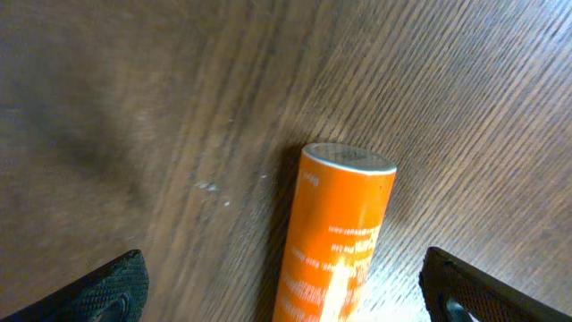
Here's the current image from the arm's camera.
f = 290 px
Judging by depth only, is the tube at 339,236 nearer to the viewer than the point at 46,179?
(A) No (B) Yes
B
